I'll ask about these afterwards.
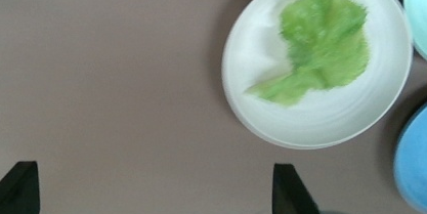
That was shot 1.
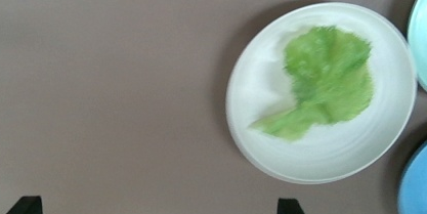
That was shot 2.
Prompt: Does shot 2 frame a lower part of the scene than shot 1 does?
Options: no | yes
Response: no

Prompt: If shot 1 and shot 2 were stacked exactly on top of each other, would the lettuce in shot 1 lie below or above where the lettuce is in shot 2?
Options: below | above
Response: above

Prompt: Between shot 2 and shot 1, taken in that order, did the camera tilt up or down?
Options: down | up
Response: down

